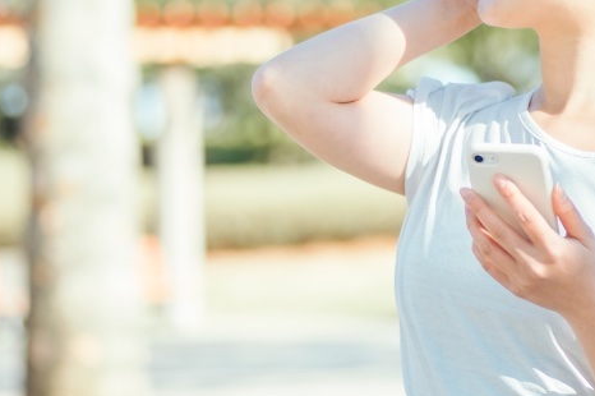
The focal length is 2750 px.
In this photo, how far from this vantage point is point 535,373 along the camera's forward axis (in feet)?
10.3

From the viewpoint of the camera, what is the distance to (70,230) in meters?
13.2

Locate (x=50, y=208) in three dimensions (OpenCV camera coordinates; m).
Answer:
(-1.18, 0.05, 13.19)

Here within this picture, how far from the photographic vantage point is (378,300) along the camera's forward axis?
40.5 m

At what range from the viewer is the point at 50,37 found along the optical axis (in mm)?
13400

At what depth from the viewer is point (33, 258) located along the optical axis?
525 inches

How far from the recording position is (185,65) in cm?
3052

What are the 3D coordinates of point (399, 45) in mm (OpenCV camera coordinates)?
(138, -208, 3749)

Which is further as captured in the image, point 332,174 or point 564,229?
point 332,174

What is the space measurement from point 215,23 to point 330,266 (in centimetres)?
1641

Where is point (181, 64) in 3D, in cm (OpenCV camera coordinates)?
(-127, -147, 3032)

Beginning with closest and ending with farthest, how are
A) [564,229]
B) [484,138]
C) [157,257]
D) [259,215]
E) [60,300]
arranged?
[564,229] → [484,138] → [60,300] → [157,257] → [259,215]

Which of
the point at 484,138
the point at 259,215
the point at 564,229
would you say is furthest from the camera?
the point at 259,215

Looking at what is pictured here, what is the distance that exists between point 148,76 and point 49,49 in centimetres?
4266

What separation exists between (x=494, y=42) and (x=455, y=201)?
169 ft

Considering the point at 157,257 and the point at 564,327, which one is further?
the point at 157,257

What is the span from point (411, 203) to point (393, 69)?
1.26ft

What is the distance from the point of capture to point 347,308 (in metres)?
39.0

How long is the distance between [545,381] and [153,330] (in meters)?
28.6

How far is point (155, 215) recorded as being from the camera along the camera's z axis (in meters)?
44.6

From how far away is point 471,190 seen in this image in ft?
9.67

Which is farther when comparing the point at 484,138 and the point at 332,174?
the point at 332,174

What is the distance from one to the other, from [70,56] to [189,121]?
17834mm
